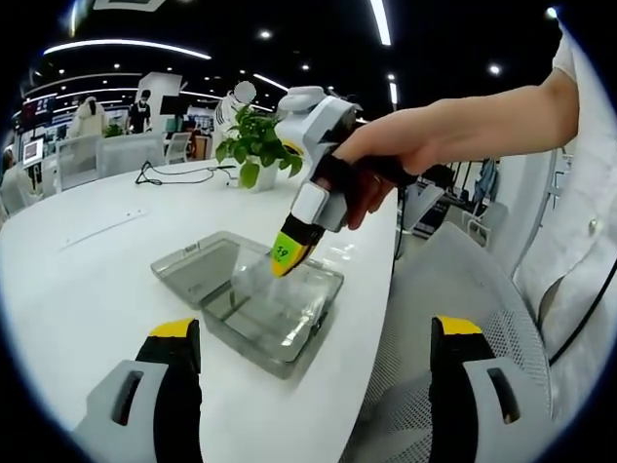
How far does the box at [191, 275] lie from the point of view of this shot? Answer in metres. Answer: 0.242 metres.
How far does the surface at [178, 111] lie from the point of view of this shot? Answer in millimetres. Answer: 2650 millimetres.
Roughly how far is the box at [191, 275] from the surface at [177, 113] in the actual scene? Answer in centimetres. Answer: 389.1 centimetres.
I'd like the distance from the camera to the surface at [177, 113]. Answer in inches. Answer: 104.3 inches.
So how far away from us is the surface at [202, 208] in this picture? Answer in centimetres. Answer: 49.8 centimetres.
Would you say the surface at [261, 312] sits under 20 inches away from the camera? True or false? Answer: True.
